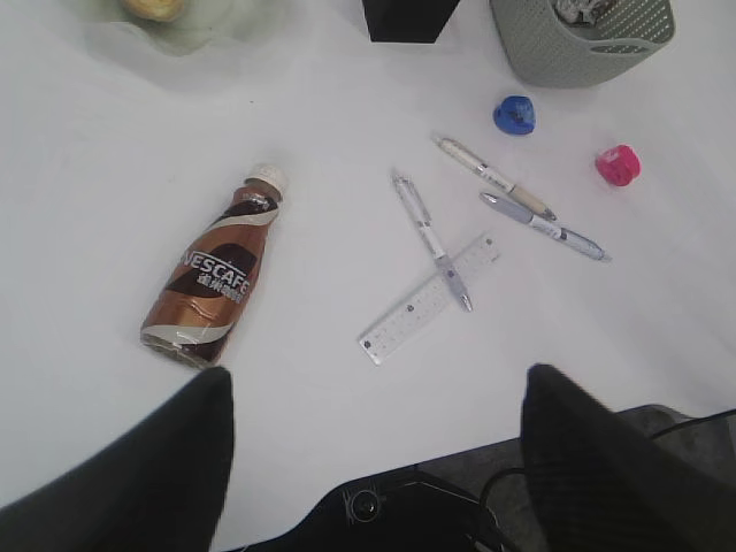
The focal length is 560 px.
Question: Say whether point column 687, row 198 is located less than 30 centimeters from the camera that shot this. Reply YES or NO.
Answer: NO.

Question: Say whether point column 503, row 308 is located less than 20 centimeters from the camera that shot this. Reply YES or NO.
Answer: NO.

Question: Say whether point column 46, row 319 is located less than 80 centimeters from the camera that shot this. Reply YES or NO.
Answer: YES.

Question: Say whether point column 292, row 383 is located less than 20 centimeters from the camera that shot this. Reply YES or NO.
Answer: NO.

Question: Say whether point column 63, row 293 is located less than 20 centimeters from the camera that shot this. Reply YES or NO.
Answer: NO.

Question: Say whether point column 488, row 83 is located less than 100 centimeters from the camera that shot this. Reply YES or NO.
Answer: YES.

